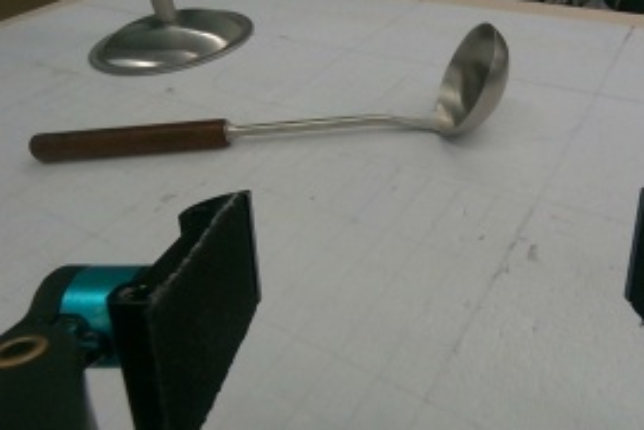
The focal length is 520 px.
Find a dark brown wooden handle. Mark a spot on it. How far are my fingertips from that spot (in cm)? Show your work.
Where the fingertips would meet: pixel (430, 231), depth ≈ 11.2 cm
Dark brown wooden handle: pixel (196, 136), depth ≈ 32.0 cm
Ahead = object depth − fingertip depth = 32.0 − 11.2 = 20.8 cm
Right of the fingertips ≈ -12.9 cm
Down from the fingertips ≈ -4.7 cm
Total distance = √(ahead² + right² + down²) = √(20.8² + (-12.9)² + (-4.7)²) = 24.9 cm
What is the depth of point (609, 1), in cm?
114.2
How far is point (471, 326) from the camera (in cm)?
20.8
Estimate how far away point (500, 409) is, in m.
0.180
